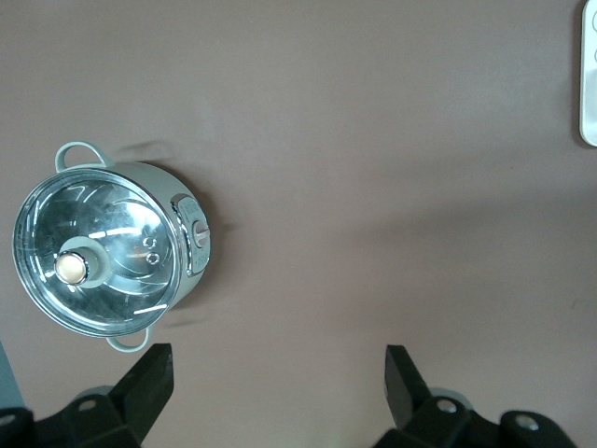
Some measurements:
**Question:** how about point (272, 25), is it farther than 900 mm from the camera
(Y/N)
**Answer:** N

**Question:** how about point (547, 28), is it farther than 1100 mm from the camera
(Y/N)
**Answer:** N

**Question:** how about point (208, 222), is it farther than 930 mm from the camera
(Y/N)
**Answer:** N

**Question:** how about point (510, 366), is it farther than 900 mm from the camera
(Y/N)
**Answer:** N

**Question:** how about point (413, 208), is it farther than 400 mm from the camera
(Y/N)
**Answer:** Y

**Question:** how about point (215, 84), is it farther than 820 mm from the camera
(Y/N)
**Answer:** N

